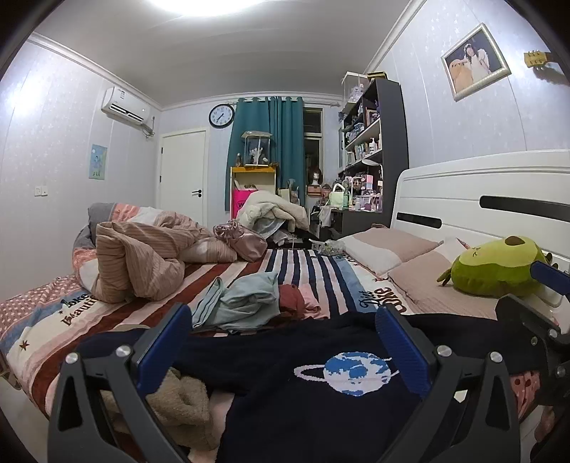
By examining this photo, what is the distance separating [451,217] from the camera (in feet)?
2.876

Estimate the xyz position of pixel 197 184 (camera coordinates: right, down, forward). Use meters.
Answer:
(-1.358, -0.877, 3.151)

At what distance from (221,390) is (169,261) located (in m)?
0.615

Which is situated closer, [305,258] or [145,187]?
[305,258]

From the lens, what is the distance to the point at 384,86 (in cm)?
140.7

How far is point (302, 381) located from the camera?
348 millimetres

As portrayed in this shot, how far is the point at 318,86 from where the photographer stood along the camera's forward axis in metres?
2.608

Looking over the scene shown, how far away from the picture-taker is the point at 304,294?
68.3cm

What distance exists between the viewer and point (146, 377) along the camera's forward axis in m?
0.061

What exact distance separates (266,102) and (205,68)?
3.599ft

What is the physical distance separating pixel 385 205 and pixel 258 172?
1918mm

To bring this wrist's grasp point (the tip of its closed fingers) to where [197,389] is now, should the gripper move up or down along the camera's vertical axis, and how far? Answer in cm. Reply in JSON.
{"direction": "down", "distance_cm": 18.3}

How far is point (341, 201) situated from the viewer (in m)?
2.145

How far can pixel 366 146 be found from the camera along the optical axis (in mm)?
2065

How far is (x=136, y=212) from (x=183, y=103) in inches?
117.45

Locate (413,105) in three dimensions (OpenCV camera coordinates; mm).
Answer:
(1054, -1096, 1282)

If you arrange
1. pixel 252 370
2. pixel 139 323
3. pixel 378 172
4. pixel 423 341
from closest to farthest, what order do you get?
pixel 423 341, pixel 252 370, pixel 139 323, pixel 378 172

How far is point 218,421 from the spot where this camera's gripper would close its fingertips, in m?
0.298

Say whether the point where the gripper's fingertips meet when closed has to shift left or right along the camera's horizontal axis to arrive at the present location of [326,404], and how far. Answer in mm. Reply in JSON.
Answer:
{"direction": "right", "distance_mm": 74}

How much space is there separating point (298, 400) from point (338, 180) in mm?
3040

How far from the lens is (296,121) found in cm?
287.5

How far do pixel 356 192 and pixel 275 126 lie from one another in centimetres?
155.4

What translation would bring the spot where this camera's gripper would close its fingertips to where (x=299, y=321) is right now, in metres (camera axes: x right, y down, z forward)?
(0.042, 0.187, 0.436)

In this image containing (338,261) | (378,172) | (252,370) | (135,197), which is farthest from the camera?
(135,197)

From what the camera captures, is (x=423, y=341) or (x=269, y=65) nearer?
(x=423, y=341)

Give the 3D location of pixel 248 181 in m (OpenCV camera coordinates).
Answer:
(-0.495, -0.832, 2.984)

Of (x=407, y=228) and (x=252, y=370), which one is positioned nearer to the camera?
(x=252, y=370)
